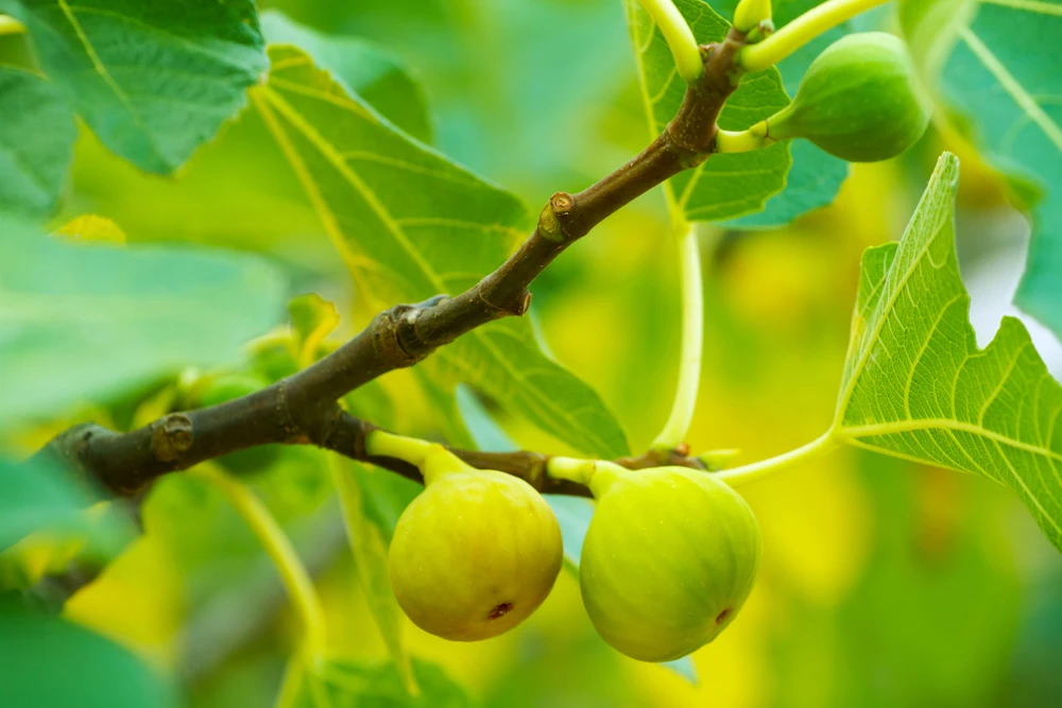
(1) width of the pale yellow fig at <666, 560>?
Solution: 4.6 cm
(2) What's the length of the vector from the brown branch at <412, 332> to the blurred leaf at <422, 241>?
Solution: 9.7 cm
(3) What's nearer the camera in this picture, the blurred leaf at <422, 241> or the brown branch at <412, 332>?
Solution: the brown branch
